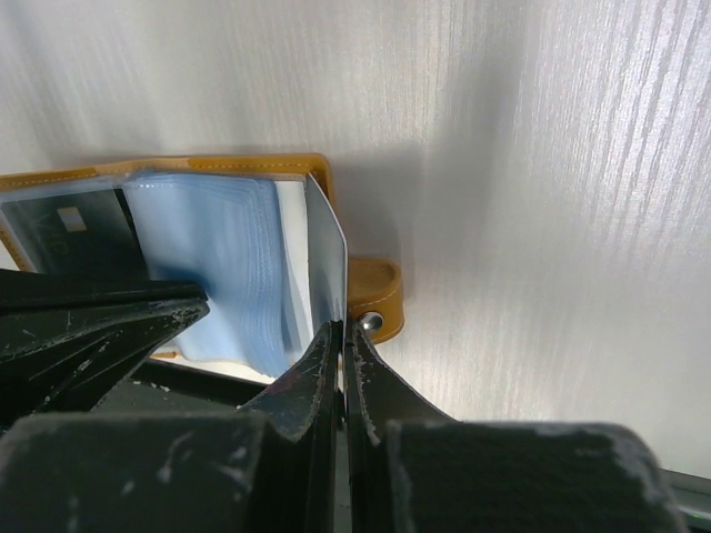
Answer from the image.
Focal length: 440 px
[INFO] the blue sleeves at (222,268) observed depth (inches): 7
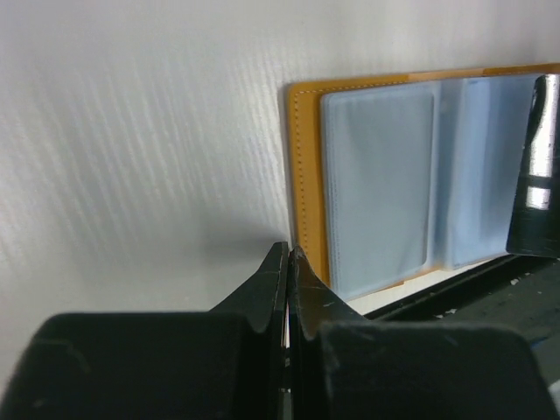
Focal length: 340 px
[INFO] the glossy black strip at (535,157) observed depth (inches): 6
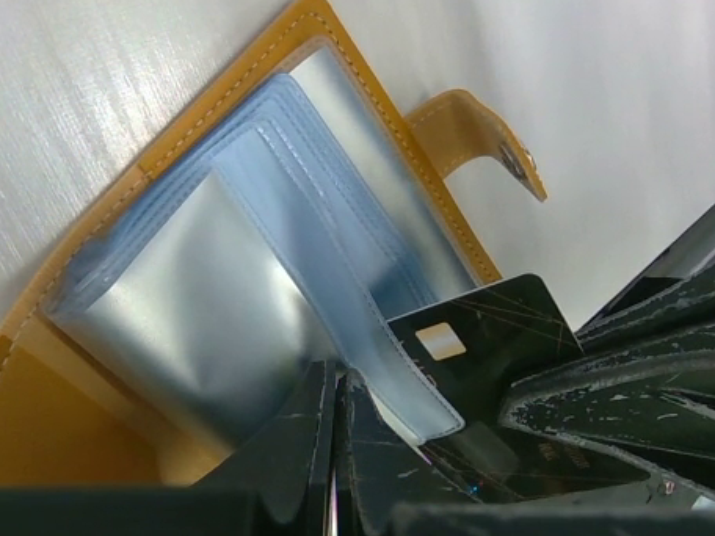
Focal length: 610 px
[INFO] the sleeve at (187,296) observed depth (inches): 5
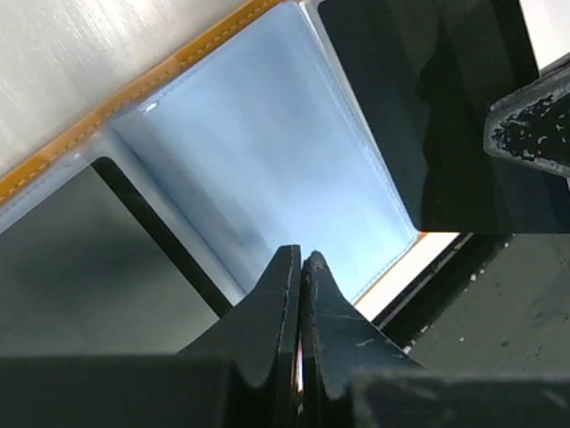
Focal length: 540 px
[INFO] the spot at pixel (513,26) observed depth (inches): 5
